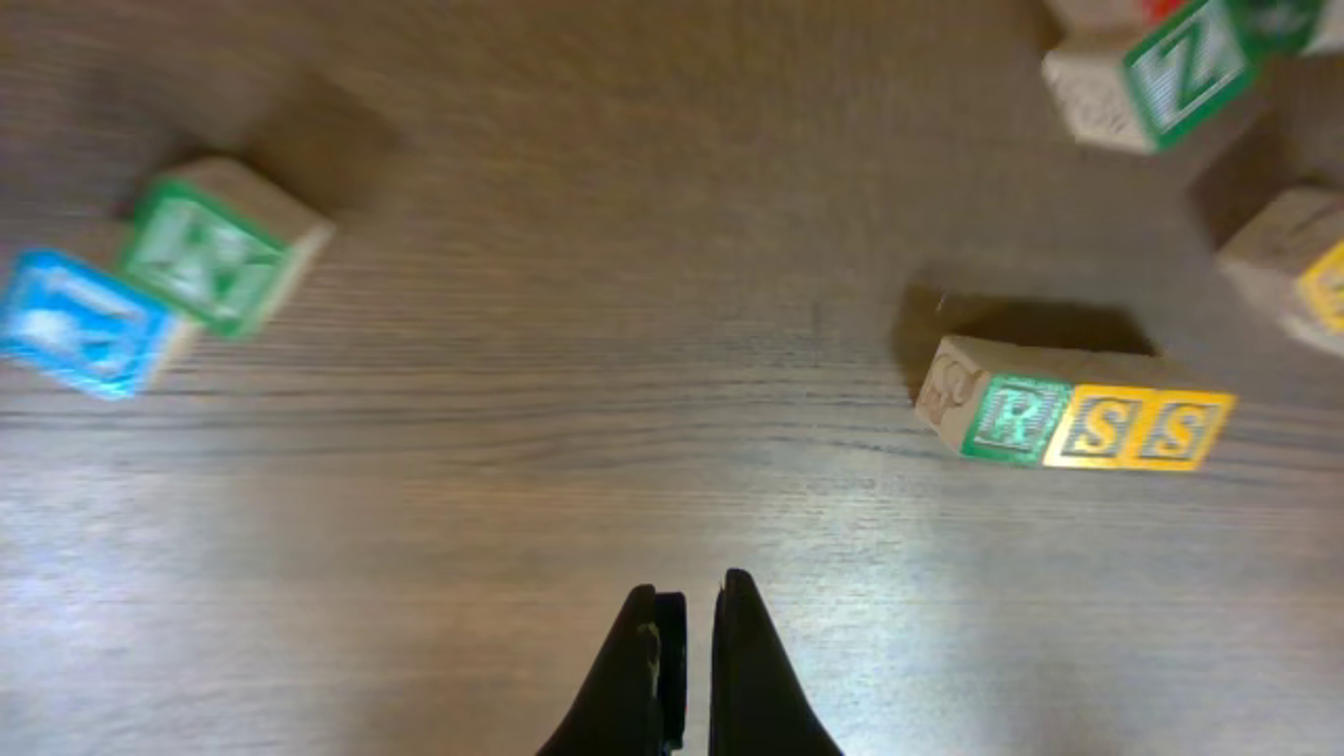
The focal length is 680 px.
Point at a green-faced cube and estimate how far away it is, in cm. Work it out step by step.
Pixel: (232, 238)
Edge pixels: (181, 307), (261, 179)
Size in the image = sqrt((261 - 181)^2 + (307 - 179)^2) = 151 px
Actual size: about 3.8 cm
Distance = focal length * actual size / size in the image = 680 * 3.8 / 151 = 17.1 cm
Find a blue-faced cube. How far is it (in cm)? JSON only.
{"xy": [91, 332], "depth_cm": 16.4}
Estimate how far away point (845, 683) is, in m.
0.30
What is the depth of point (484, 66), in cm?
17.8
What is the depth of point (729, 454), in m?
0.24
